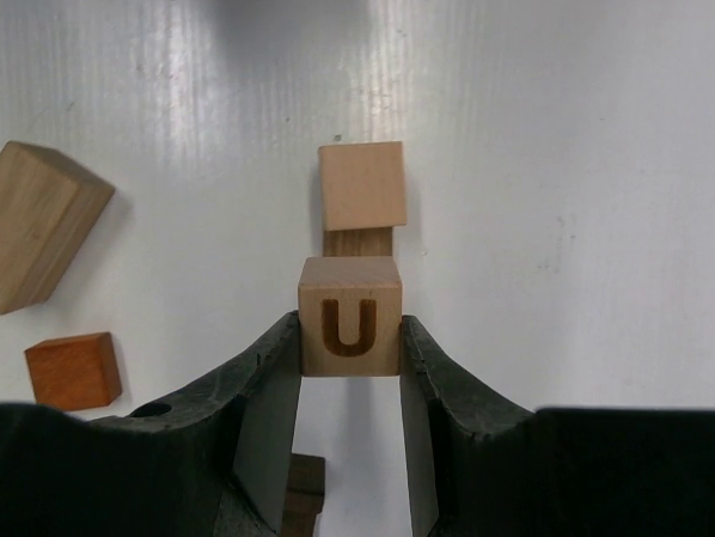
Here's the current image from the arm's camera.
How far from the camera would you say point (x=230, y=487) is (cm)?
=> Maybe 7.3 cm.
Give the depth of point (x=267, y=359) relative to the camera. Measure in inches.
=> Around 4.1 in.
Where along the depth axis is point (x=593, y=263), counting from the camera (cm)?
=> Roughly 22.1 cm.
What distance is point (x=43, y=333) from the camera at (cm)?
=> Depth: 21.0 cm.
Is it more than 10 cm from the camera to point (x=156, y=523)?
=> No.
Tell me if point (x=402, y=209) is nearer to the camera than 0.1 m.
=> No.
